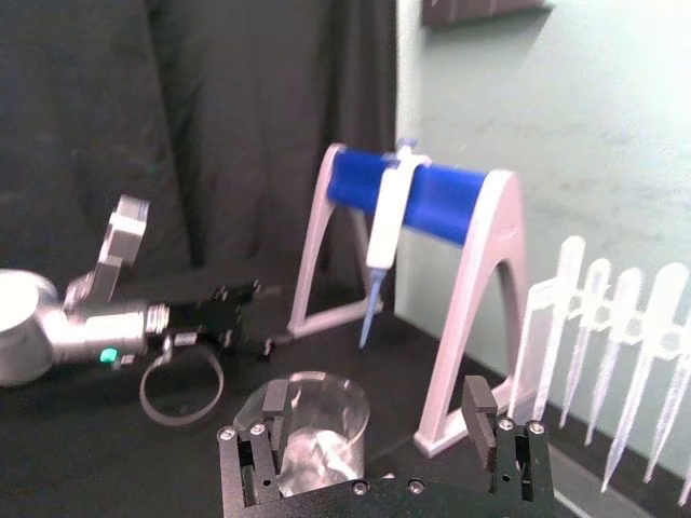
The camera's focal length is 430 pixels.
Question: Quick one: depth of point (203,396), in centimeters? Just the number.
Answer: 50.7

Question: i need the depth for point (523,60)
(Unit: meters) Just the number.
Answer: 0.724

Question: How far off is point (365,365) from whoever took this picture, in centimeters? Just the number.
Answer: 57.7

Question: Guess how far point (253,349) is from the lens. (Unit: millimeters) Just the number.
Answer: 451

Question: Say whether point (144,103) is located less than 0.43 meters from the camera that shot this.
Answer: No.

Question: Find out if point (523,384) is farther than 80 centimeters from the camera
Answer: No.

